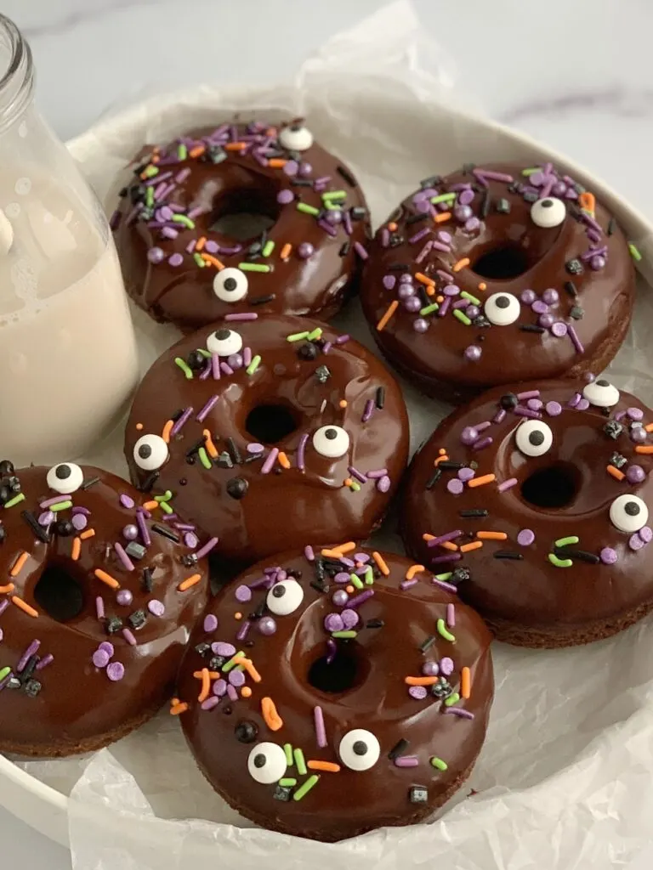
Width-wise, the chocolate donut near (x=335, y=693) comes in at 79 mm.
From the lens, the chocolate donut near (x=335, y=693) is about 411 mm away.
